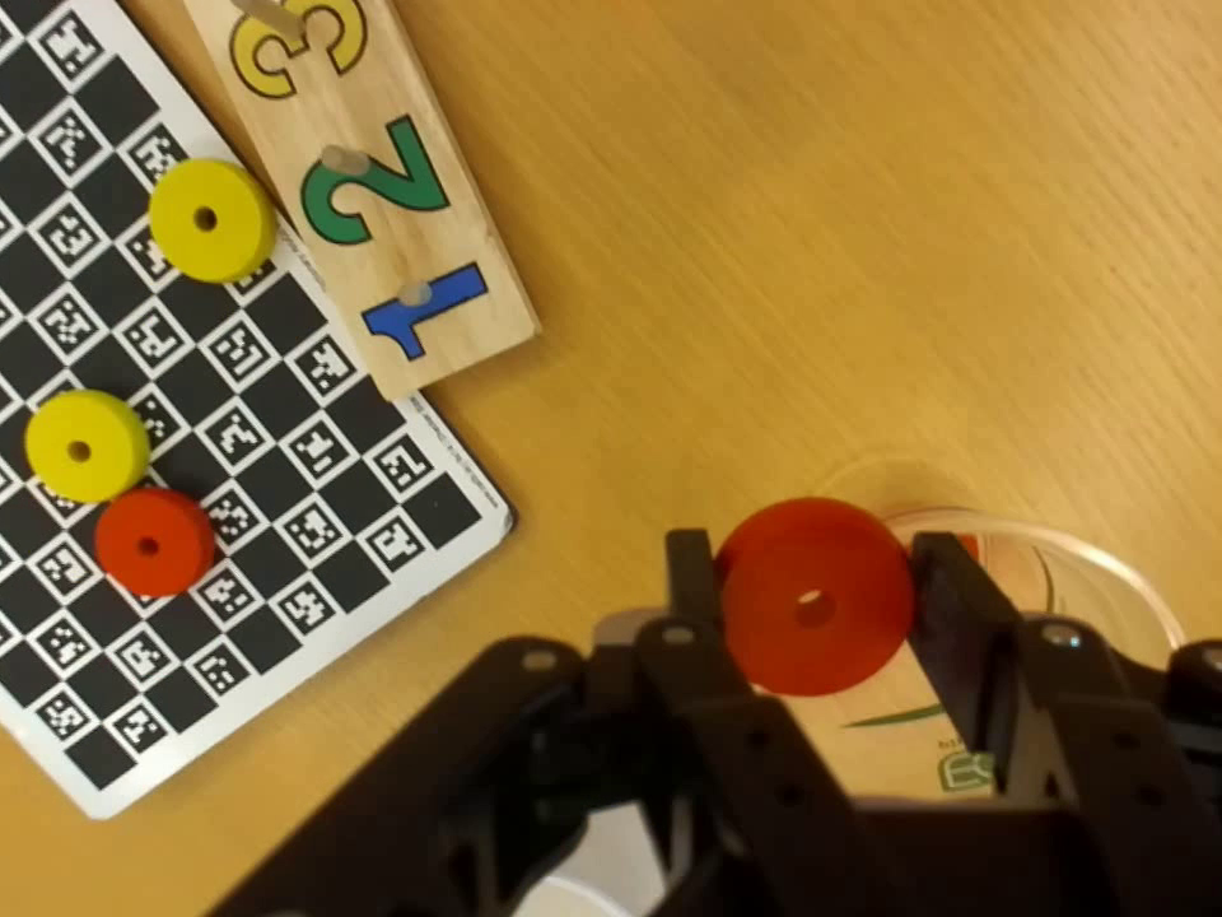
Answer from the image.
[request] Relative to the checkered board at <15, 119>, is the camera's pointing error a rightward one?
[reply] yes
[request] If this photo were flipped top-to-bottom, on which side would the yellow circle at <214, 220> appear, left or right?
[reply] left
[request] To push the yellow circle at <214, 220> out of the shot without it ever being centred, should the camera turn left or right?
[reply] right
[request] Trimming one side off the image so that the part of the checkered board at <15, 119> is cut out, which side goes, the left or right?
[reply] left
